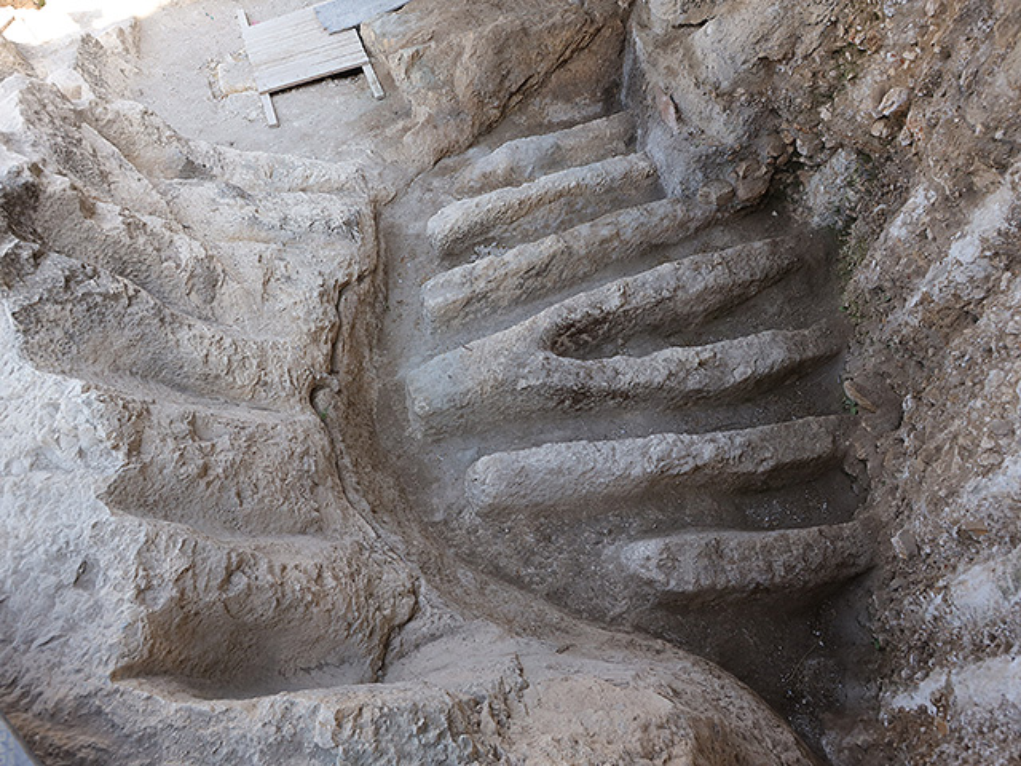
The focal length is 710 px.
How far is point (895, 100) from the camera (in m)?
2.916
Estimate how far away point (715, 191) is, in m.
3.678
